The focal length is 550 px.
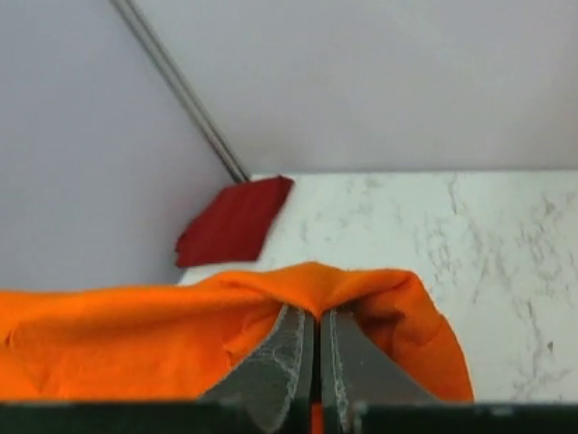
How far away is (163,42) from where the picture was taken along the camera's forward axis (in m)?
1.07

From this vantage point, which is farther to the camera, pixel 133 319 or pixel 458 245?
pixel 458 245

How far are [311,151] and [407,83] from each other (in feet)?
0.96

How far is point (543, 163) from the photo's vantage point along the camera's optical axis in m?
0.85

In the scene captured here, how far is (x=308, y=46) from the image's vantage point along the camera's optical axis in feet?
2.97

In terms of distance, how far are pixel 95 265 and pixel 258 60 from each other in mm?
472

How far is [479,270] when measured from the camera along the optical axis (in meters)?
0.78

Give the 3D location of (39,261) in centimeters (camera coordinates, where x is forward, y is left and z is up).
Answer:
(93.8, 41.4, -7.4)

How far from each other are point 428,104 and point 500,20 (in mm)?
190

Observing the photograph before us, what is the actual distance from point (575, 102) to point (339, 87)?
14.87 inches

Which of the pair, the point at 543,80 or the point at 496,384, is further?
the point at 543,80

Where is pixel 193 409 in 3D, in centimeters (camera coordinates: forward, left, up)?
(3.4, 0.6, -1.2)

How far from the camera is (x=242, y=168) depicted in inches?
49.65

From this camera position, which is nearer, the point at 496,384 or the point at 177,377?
the point at 177,377

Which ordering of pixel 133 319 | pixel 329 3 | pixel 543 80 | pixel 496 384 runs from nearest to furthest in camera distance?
pixel 133 319, pixel 496 384, pixel 543 80, pixel 329 3

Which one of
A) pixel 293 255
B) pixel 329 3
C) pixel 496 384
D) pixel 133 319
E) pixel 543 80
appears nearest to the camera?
pixel 133 319

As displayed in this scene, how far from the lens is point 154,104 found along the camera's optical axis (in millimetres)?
1097

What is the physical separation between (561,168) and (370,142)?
334mm

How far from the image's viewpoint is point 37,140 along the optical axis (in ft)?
3.02

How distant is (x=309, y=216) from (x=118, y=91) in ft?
1.39

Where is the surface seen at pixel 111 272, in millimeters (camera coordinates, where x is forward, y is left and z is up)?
(1045, 330, -104)

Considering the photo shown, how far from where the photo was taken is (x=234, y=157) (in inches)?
48.97

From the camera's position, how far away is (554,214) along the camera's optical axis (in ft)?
2.58
